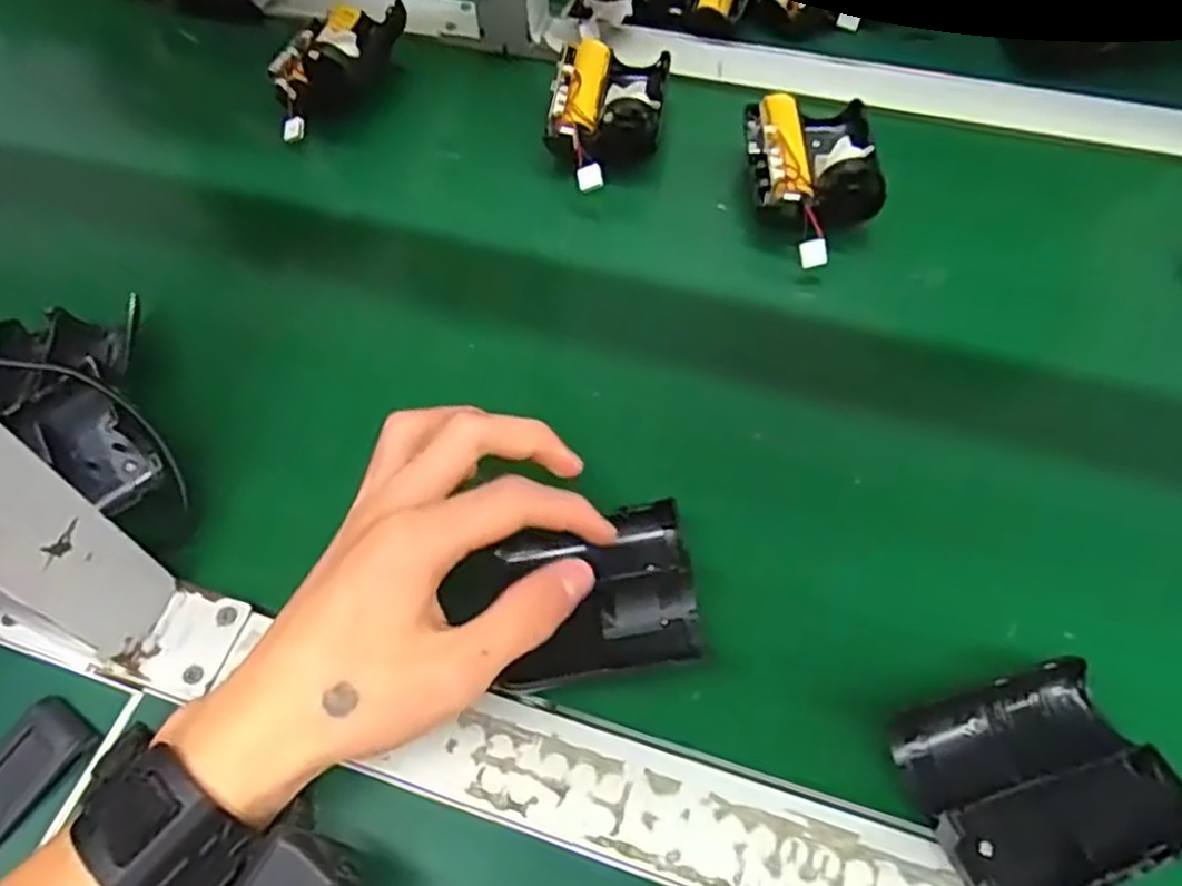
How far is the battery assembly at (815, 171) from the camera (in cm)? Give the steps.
Endpoints: (805, 115), (805, 270)
Real span ≈ 8.5 cm
Apparent span = 270 - 115 = 155 px
Focal length ≈ 820 px
Distance = focal length × real span / apparent span = 820 × 8.5 / 155 = 45.0 cm
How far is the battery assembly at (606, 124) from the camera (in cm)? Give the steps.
Endpoints: (605, 44), (582, 192)
Real span ≈ 8.9 cm
Apparent span = √((605 - 582)² + (192 - 44)²) = 150 px
Distance = focal length × real span / apparent span = 820 × 8.9 / 150 = 48.7 cm
